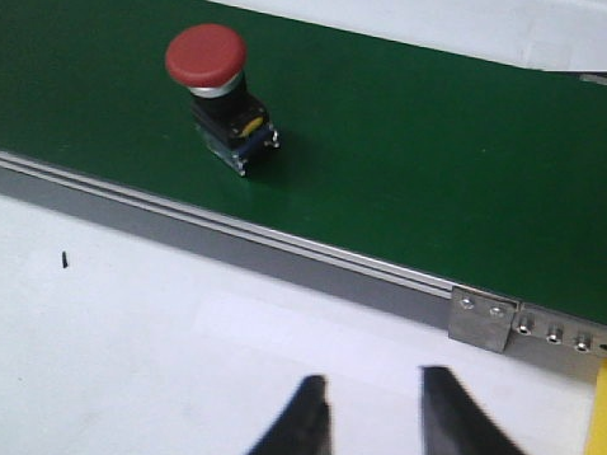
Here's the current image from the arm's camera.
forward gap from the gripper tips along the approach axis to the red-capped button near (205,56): 20.7 centimetres.
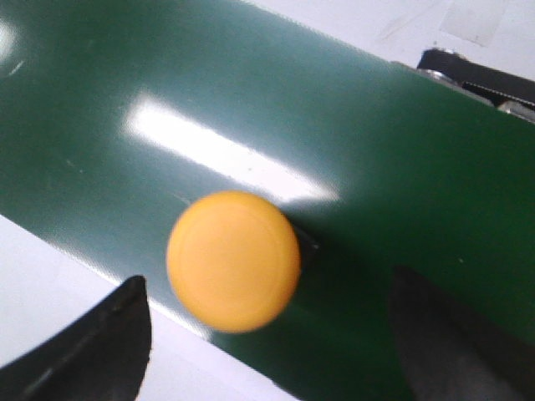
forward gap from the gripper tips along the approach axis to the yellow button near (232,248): 1.2 centimetres.
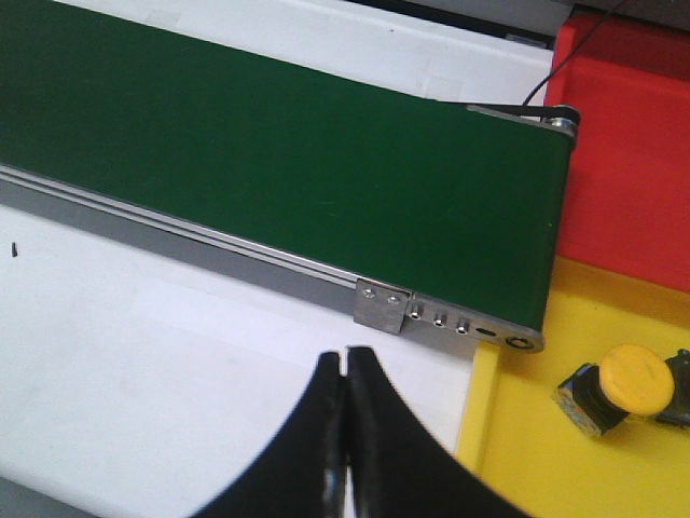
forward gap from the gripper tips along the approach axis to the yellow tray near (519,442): 18.0 centimetres.
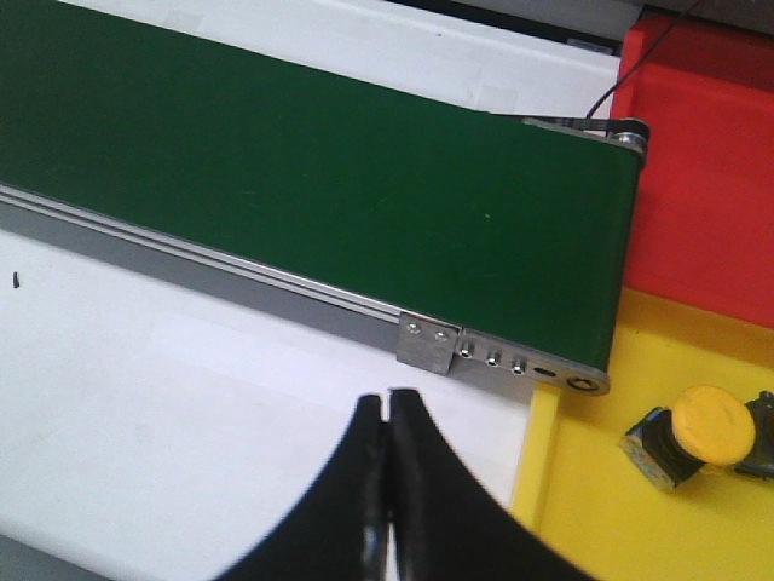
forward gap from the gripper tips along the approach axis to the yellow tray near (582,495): 18.1 centimetres.
